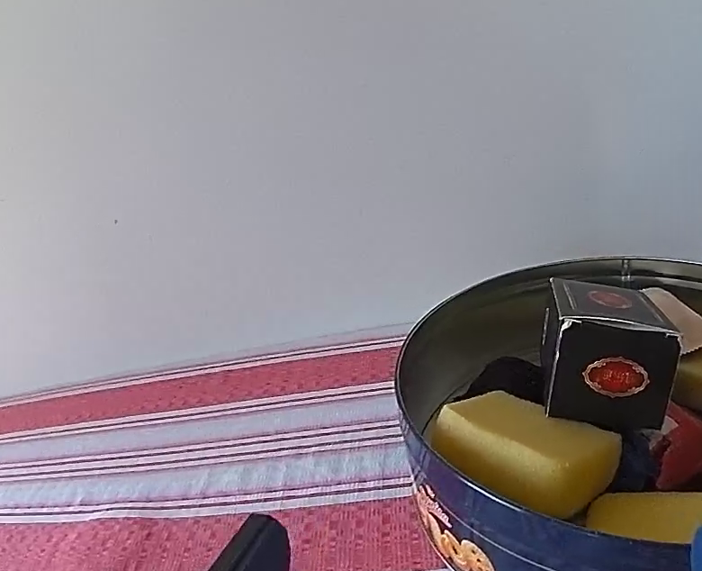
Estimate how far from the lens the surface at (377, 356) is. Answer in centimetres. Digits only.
42.5
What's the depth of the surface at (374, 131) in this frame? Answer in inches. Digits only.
16.3
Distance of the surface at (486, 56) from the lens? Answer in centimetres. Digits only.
38.8
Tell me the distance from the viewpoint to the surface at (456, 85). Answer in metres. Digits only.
0.397
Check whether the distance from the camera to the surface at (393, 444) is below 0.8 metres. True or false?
true
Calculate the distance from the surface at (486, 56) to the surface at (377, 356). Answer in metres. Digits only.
0.246
